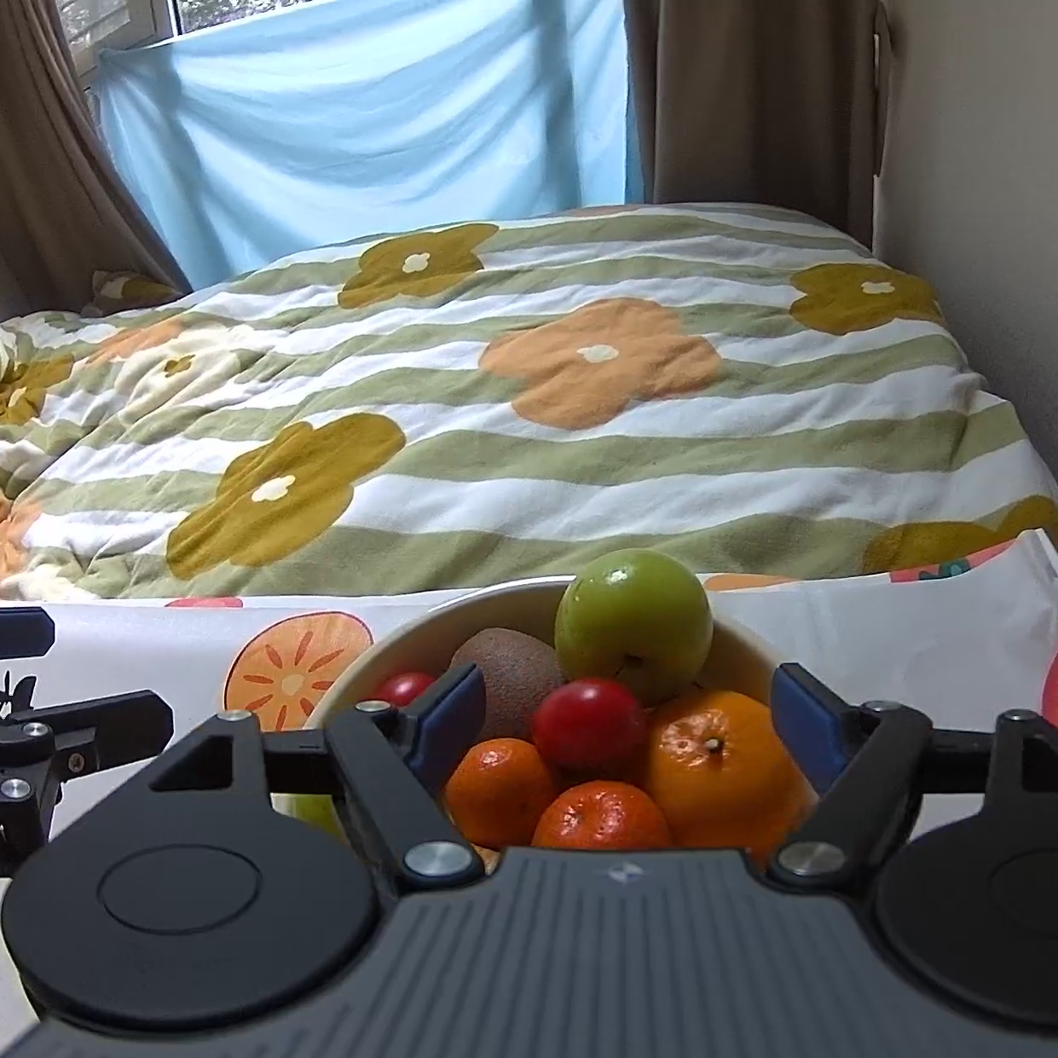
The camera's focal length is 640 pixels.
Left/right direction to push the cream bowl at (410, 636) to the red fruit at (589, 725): right.
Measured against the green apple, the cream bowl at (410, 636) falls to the left in the image.
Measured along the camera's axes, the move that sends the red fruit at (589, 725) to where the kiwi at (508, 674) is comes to 30 millimetres left, 5 millimetres up and 39 millimetres forward.
